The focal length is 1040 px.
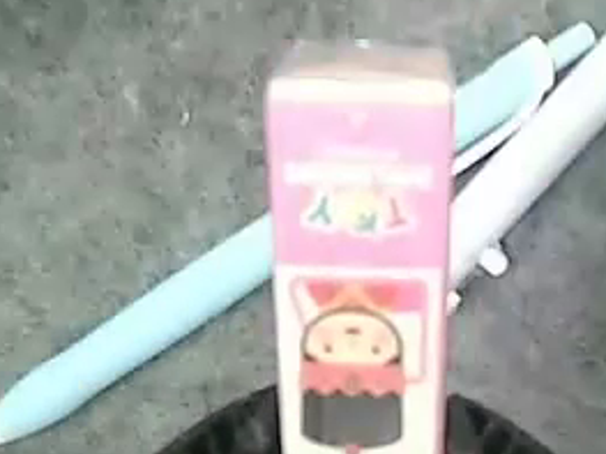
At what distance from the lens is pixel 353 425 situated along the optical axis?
11.7 centimetres

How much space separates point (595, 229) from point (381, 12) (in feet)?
0.207

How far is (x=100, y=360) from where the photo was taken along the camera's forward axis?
209mm

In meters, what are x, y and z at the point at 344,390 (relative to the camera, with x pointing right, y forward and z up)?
(0.005, 0.115, -0.018)

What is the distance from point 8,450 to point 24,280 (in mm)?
35

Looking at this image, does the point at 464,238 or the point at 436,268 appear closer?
the point at 436,268

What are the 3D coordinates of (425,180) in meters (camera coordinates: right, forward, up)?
(0.012, 0.105, 0.005)

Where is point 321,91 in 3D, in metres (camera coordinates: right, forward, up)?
(0.002, 0.103, 0.013)

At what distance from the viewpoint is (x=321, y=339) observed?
0.113m

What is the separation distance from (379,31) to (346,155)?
10.8cm

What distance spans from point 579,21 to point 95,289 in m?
0.111

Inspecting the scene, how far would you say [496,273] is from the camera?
20.9 cm

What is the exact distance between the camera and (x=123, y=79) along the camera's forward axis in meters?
0.208

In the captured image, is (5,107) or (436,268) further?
(5,107)

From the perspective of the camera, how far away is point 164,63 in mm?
208

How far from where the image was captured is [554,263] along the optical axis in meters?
0.214

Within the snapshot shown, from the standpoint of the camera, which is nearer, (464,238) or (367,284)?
(367,284)

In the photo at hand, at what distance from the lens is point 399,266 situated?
109 mm

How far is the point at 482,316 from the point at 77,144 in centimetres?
8.8

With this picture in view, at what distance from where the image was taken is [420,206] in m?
0.106
